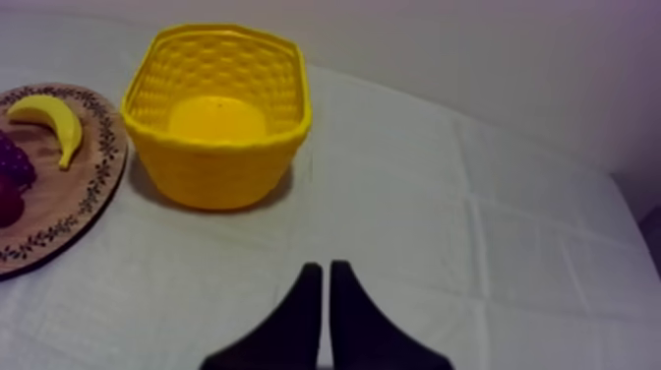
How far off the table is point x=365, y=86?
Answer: 0 mm.
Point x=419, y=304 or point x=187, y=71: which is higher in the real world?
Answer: Point x=187, y=71.
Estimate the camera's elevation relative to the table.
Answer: 317 mm.
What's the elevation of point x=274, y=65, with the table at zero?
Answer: 72 mm.
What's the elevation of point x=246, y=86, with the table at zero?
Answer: 32 mm.
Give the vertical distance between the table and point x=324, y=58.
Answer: 15 mm.
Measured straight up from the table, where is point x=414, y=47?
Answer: 82 mm.
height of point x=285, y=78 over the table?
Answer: 67 mm.
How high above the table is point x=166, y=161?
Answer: 78 mm.
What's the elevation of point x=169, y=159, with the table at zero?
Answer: 83 mm.
